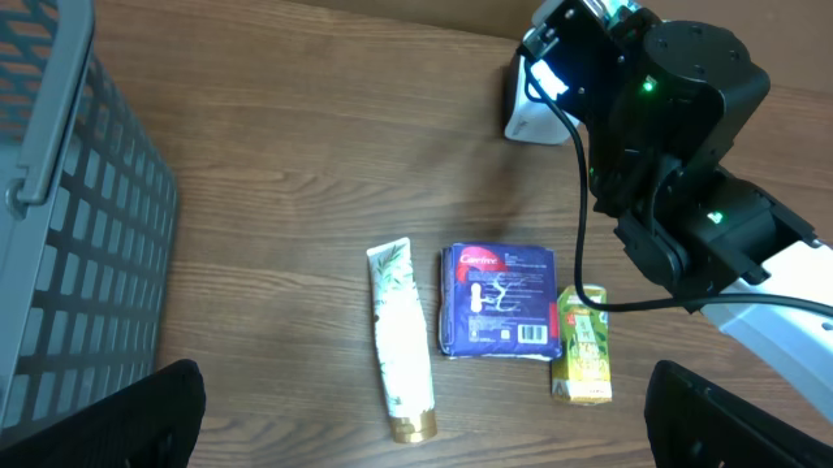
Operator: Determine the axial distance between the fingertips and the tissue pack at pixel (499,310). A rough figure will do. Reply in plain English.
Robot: The approach depth from the fingertips to the tissue pack at pixel (499,310) is about 0.30m.
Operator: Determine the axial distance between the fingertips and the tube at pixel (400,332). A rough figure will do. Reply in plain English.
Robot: The approach depth from the fingertips to the tube at pixel (400,332) is about 0.28m.
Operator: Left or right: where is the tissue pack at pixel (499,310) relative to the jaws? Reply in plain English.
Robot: Relative to the end effector, the tissue pack at pixel (499,310) falls on the right.
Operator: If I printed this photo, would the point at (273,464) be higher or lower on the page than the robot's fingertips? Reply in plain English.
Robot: In the photo, the point at (273,464) appears lower than the robot's fingertips.
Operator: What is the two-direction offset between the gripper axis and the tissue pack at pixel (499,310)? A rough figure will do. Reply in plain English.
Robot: In the gripper's own frame, pointing the fingers straight at the tissue pack at pixel (499,310) calls for a shift of 0.09m to the right and 0.20m down.
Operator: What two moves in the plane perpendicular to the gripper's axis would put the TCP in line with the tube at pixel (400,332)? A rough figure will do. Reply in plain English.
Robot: The sideways and vertical offset from the gripper's axis to the tube at pixel (400,332) is 0.02m to the left and 0.22m down.
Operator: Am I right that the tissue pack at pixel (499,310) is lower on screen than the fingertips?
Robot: No.
